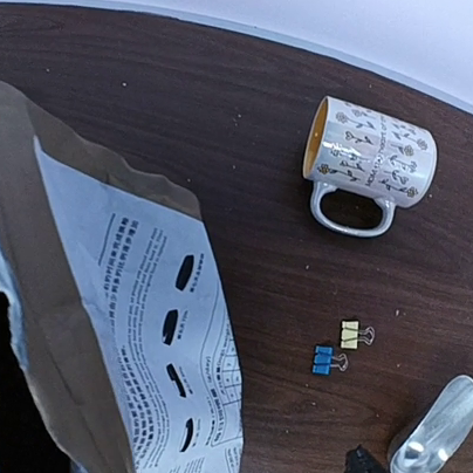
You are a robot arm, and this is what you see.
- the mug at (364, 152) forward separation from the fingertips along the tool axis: 28.8 cm
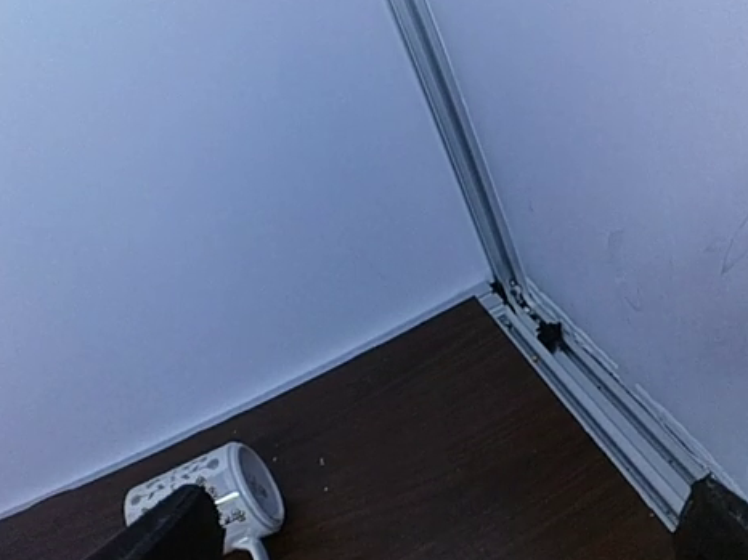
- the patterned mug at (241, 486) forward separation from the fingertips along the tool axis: 19.9 cm
